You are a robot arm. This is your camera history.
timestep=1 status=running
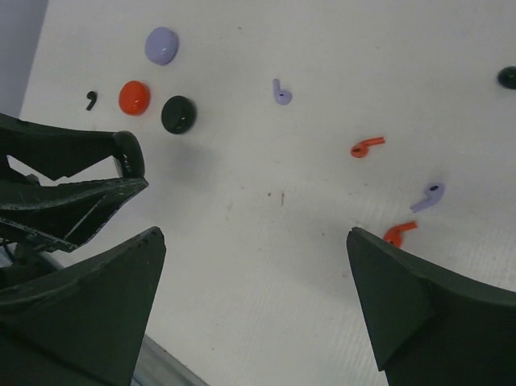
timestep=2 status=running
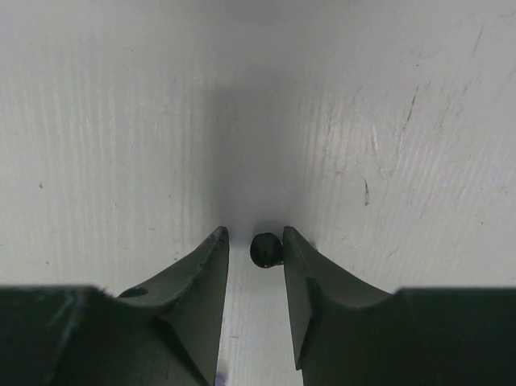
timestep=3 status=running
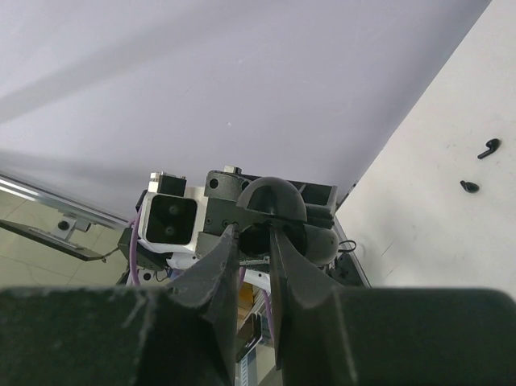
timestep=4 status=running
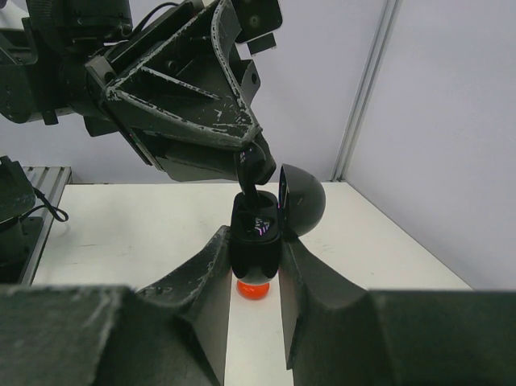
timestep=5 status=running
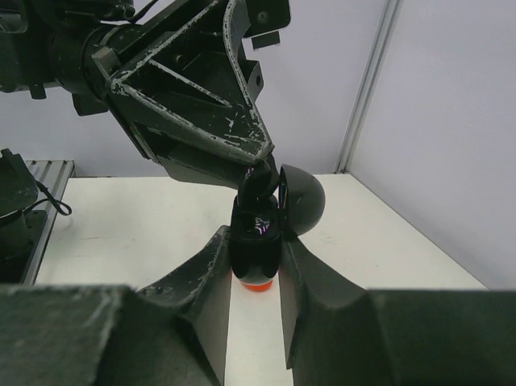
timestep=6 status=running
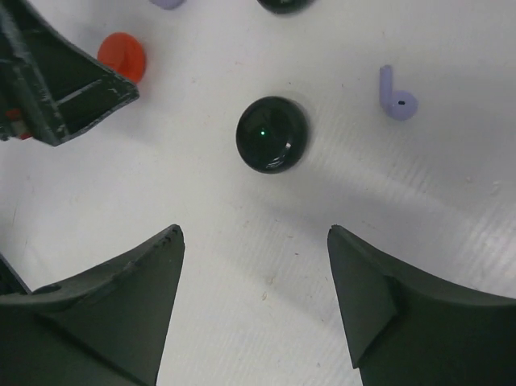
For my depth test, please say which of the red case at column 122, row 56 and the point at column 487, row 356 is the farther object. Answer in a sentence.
The red case at column 122, row 56 lies farther out.
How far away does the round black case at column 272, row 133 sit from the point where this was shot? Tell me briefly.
Somewhere near 0.190 metres.
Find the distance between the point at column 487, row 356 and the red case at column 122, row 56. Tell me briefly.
0.294 metres
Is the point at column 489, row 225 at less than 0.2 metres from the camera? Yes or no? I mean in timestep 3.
no
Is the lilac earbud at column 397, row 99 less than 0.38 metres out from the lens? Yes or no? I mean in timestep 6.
yes
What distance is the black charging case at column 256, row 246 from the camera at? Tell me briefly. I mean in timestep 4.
Roughly 0.123 metres.
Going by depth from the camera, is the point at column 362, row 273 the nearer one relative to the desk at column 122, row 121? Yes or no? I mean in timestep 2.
no
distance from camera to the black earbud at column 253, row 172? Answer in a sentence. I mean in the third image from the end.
The camera is 0.135 metres from the black earbud at column 253, row 172.
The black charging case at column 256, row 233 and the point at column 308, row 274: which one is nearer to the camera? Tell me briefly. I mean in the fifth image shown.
the point at column 308, row 274
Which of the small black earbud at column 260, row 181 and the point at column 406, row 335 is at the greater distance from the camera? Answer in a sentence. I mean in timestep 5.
The small black earbud at column 260, row 181 lies farther out.
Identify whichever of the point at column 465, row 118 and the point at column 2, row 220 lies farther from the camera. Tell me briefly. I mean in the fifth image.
Farther: the point at column 465, row 118
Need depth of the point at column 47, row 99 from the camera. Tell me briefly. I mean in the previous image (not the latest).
Around 0.635 metres.
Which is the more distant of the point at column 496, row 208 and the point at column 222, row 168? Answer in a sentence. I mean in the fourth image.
I'd go with the point at column 496, row 208.
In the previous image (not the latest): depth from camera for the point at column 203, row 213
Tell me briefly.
Roughly 0.610 metres from the viewpoint.
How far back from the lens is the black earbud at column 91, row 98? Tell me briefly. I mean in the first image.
0.502 metres from the camera.
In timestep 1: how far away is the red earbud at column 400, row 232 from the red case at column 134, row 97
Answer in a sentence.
That's roughly 0.377 metres.
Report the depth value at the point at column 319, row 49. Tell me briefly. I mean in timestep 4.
Somewhere near 0.764 metres.
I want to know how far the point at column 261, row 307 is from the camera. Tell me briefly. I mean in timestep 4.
Maybe 0.448 metres.
